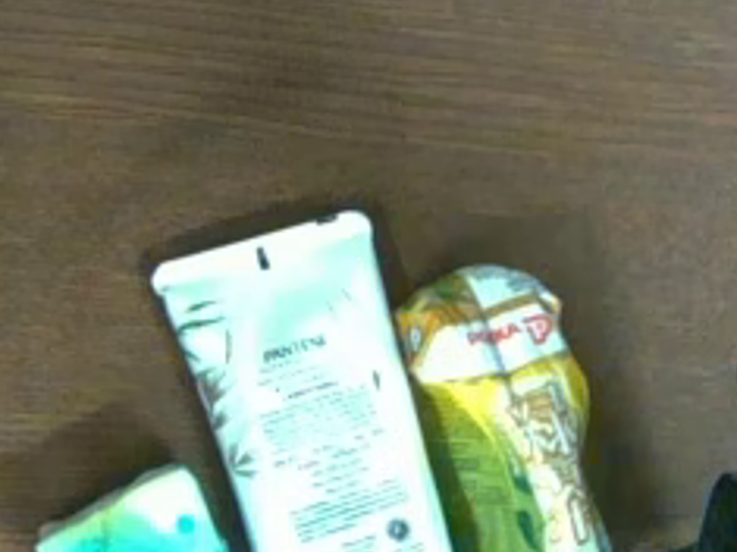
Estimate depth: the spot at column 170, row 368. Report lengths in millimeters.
roughly 347mm
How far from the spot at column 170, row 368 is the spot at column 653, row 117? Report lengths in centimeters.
roughly 20.7cm
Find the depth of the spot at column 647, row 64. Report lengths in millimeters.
roughly 410mm
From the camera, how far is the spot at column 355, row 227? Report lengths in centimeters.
roughly 34.9cm
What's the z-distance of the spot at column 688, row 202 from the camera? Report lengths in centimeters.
roughly 40.5cm
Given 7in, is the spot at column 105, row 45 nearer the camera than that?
no
